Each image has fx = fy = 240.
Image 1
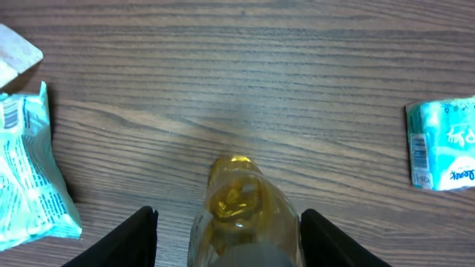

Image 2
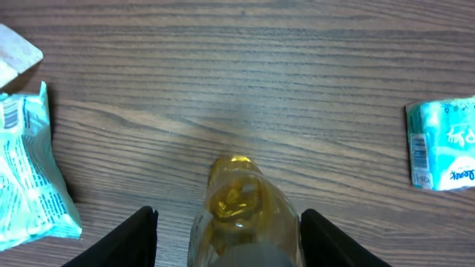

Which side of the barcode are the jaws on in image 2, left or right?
left
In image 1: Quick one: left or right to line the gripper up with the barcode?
right
